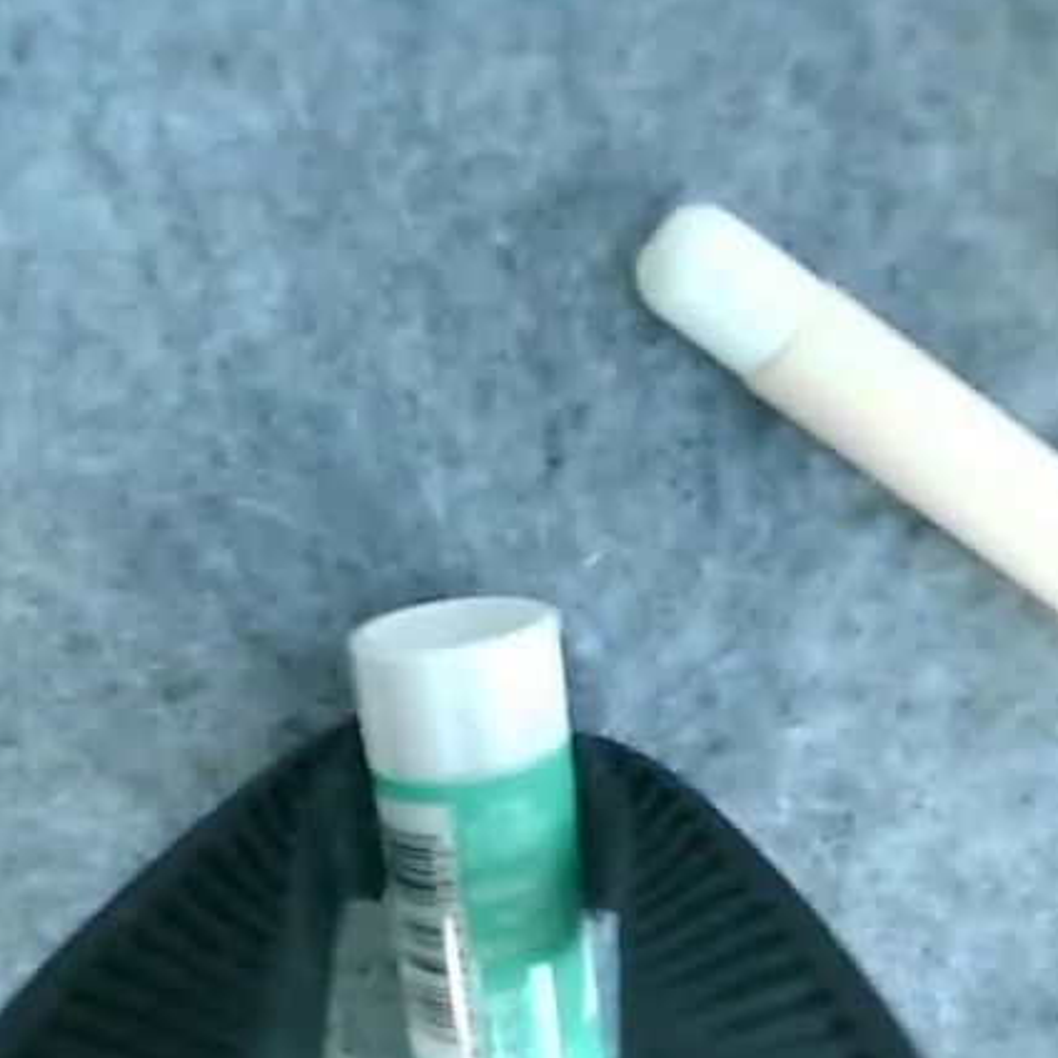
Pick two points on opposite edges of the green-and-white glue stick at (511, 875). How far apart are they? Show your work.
Actual size ≈ 1.9 cm
Edges: (388, 894), (583, 865)
Size in pixels = sqrt((583 - 388)^2 + (894 - 865)^2) = 197 px
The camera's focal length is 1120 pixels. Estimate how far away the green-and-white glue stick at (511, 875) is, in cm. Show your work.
Distance = focal length * actual size / size in pixels = 1120 * 1.9 / 197 = 10.8 cm
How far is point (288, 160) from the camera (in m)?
0.106
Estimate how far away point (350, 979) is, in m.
0.123
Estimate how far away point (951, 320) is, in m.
0.111
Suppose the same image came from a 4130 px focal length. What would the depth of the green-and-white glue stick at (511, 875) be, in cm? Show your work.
Distance = focal length * actual size / size in pixels = 4130 * 1.9 / 197 = 39.8 cm
